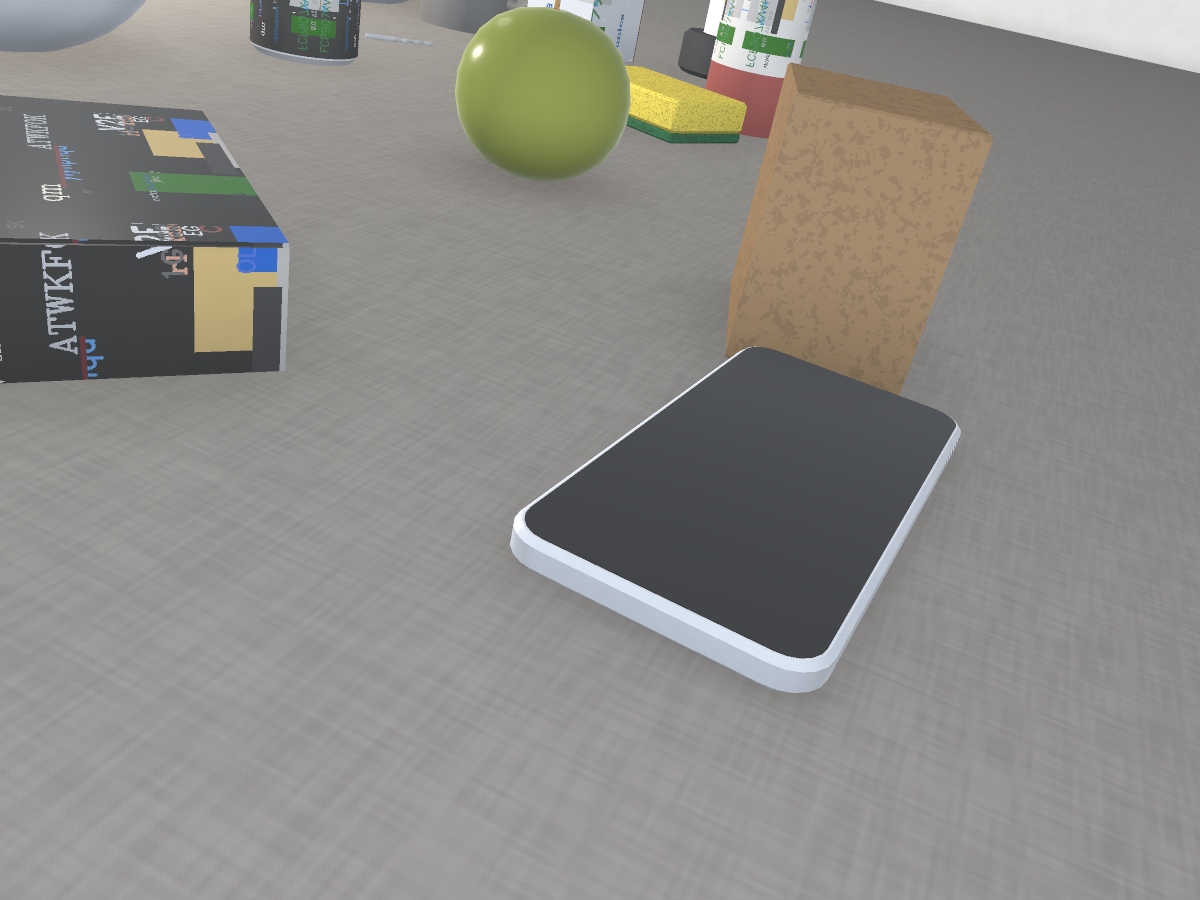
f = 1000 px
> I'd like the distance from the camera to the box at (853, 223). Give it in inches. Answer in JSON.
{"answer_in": 11.7}
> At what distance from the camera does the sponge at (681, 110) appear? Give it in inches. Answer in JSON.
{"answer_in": 23.6}
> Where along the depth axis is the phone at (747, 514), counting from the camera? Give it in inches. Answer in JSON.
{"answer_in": 8.7}
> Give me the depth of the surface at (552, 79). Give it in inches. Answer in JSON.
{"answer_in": 16.6}
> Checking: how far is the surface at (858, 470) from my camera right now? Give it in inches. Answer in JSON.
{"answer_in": 9.9}
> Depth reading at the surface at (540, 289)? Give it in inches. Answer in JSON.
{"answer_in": 13.6}
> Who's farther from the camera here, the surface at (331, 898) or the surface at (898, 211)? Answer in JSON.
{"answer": "surface at (898, 211)"}
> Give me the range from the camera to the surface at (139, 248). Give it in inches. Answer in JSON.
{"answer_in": 8.9}
